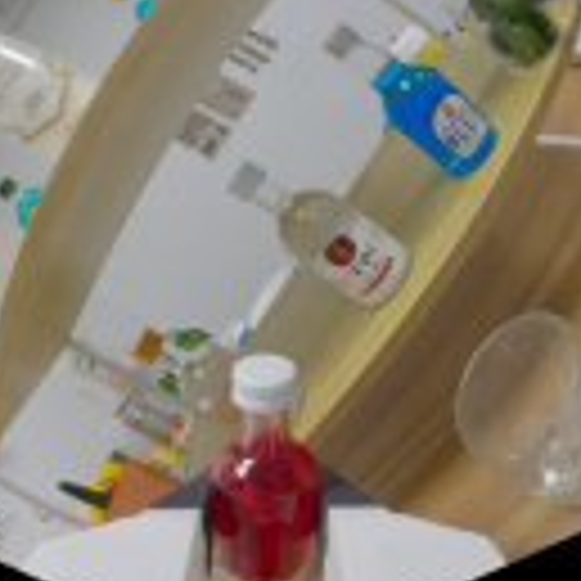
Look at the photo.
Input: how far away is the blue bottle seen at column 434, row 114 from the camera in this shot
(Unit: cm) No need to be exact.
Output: 17 centimetres
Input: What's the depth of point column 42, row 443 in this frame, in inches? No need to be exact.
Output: 39 inches
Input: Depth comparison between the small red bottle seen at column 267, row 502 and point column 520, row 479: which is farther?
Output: point column 520, row 479
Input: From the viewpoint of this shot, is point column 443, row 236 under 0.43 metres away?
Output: yep
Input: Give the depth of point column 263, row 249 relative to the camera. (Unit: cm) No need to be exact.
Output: 202 centimetres
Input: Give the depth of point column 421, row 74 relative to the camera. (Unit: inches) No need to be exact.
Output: 6 inches
